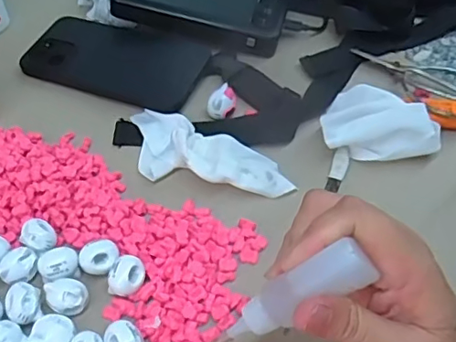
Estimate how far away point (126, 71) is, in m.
0.477
